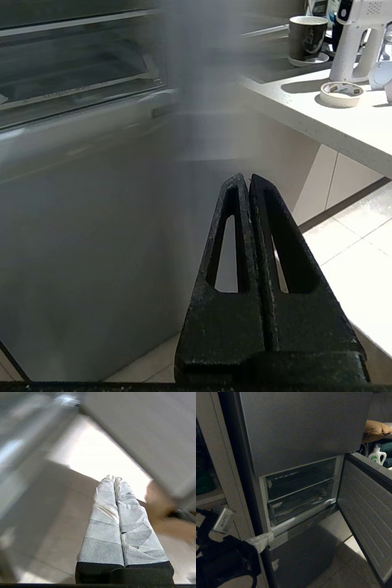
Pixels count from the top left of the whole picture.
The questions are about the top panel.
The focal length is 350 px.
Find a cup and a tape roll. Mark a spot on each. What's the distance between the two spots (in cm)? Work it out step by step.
Cup: at (309, 36), depth ≈ 76.7 cm
Tape roll: at (341, 94), depth ≈ 68.3 cm
Difference across the image ≈ 15.7 cm
Depth difference = 76.7 - 68.3 = 8.4 cm
Total distance = sqrt(difference across the image^2 + depth difference^2) = sqrt(15.7^2 + 8.4^2) = 17.8 cm
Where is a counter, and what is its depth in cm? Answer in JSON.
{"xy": [357, 131], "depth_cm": 56.7}
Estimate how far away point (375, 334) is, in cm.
117.7
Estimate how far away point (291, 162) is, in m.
1.175
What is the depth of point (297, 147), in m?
1.149
